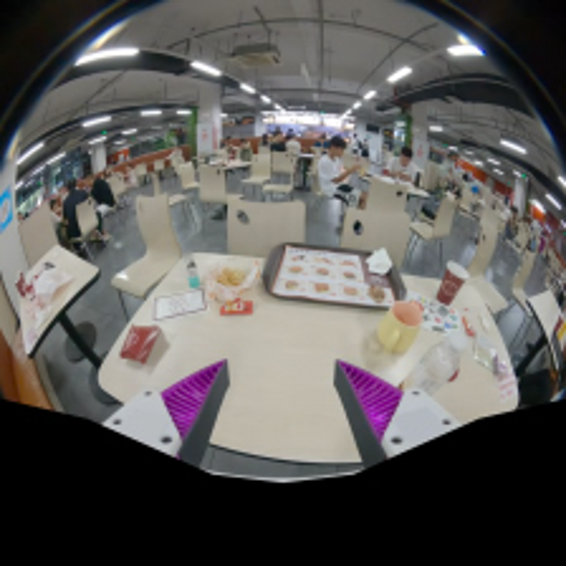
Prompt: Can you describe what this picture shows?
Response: A gripper is held over a pale table with a tray, cups and food wrappers on it, in a large dining area with many chairs and some people seated in the background.

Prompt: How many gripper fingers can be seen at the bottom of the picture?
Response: Two

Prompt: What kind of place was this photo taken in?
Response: A food court or canteen

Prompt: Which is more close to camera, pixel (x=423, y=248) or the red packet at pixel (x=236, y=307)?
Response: the red packet at pixel (x=236, y=307)

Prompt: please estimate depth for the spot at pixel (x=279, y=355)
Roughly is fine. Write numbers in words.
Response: forty-six centimetres

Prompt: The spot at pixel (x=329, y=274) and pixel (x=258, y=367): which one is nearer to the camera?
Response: pixel (x=258, y=367)

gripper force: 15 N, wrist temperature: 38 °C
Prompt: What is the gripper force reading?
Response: 15 N

